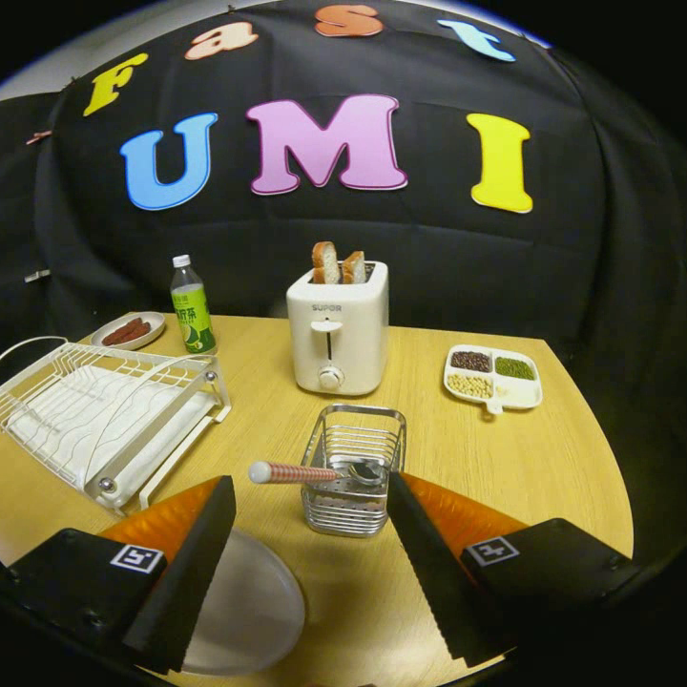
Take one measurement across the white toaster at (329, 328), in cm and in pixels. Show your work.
Actual span ≈ 12.7 cm
Opposite edges: (290, 328), (387, 328)
Span in the image = 387 - 290 = 97 px
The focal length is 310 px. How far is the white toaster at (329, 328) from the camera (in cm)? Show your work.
Depth = focal length × actual span / span in the image = 310 × 12.7 / 97 = 40.6 cm
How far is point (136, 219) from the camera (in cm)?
69.0
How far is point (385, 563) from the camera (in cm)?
20.1
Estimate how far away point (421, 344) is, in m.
0.57
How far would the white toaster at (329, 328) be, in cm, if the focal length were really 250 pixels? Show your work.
Depth = focal length × actual span / span in the image = 250 × 12.7 / 97 = 32.7 cm
